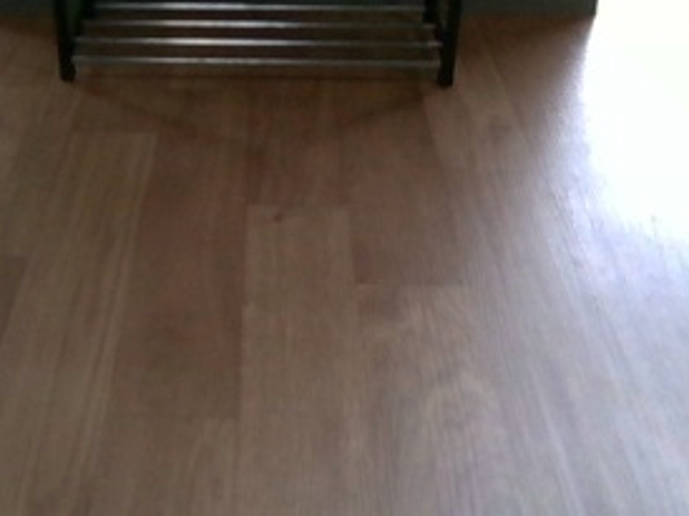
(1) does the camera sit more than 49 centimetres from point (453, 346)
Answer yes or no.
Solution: Yes
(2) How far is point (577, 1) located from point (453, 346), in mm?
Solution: 796 millimetres
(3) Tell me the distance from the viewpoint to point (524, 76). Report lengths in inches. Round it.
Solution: 54 inches
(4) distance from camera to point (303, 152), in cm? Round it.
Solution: 117 centimetres
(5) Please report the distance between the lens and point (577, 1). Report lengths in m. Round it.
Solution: 1.51 metres
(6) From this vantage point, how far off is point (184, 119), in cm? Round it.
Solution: 121 centimetres
